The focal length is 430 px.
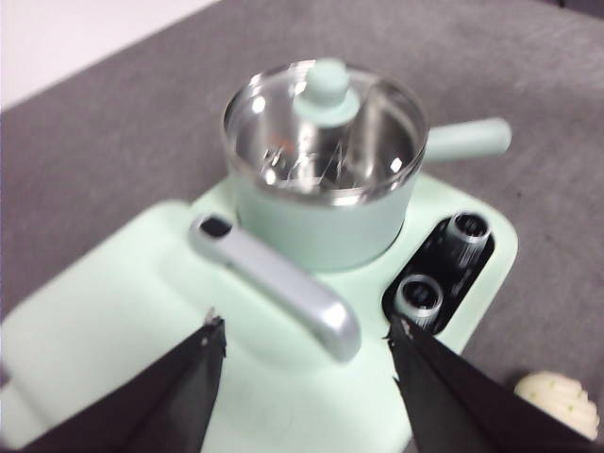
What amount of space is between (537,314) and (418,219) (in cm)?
13.8

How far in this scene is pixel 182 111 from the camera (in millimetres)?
579

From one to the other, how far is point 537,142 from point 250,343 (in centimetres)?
45.5

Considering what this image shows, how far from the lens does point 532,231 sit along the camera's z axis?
45.0 centimetres

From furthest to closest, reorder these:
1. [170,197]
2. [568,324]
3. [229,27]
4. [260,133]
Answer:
1. [229,27]
2. [170,197]
3. [568,324]
4. [260,133]

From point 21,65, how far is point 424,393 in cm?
67.2

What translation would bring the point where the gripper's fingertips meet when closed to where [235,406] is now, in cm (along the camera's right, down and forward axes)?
(-4.5, 7.7, 13.3)

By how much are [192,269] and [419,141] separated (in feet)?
0.639

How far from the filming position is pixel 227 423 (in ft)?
0.820

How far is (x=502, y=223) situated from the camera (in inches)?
15.08

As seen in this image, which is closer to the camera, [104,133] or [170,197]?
[170,197]

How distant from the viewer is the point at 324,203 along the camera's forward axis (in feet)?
0.938

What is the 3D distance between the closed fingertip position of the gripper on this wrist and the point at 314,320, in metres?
0.135

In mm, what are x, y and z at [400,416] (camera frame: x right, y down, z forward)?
(54, 112, 255)

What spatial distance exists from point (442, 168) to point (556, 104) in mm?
221

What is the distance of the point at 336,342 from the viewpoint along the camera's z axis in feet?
0.849

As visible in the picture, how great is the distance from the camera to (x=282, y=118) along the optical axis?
1.200ft

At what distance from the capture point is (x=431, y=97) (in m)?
0.602

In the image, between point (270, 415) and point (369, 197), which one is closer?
point (270, 415)

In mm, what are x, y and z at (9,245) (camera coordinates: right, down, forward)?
(-305, 19, 439)

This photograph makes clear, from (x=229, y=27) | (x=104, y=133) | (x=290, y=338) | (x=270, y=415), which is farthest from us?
(x=229, y=27)

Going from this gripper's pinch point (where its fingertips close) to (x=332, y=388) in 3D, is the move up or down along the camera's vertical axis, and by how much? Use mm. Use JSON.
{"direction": "down", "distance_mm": 69}

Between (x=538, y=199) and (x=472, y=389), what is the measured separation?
1.512 feet

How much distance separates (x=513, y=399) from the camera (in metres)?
0.078

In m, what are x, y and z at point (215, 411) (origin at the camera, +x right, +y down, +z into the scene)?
(-0.055, 0.109, 0.254)

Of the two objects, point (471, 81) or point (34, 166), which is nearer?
point (34, 166)

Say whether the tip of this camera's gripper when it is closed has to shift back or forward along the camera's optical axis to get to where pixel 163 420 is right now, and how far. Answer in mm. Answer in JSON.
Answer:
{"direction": "back", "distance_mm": 40}
